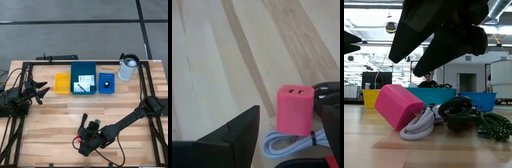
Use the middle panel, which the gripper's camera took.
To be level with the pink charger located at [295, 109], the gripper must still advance 0.8 inches.
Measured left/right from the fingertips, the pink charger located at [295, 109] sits 0.2 inches right.
